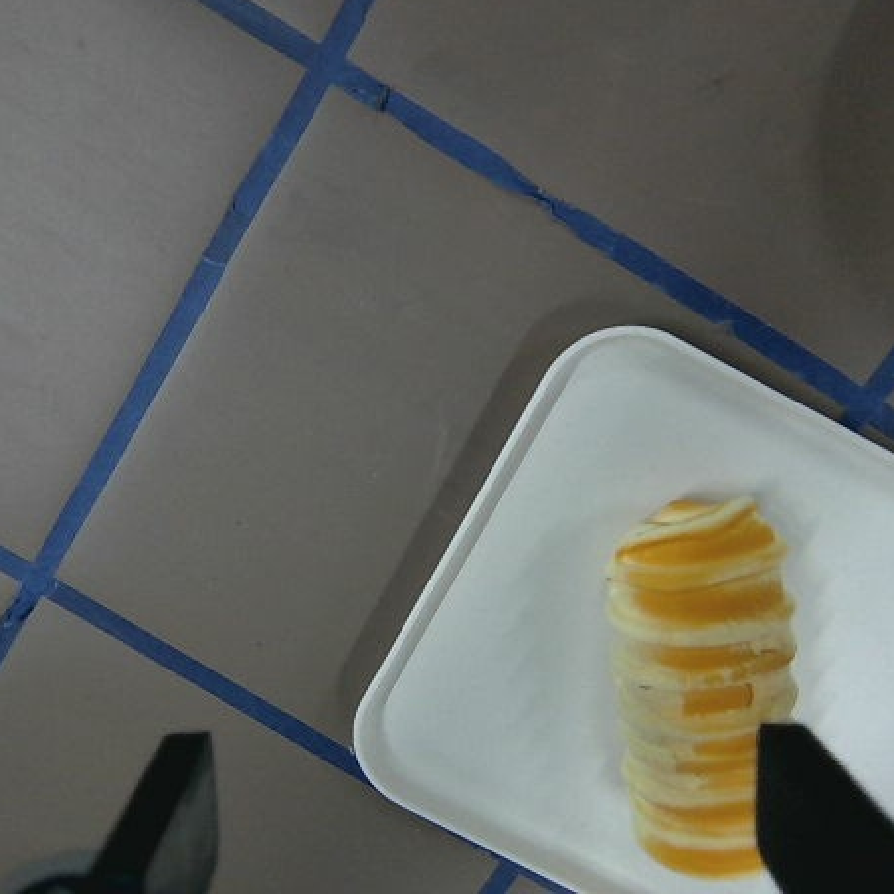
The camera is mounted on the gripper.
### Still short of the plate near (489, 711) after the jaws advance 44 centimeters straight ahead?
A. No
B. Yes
A.

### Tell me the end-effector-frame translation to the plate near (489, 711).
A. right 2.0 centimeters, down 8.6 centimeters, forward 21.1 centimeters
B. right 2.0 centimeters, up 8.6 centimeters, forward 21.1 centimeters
A.

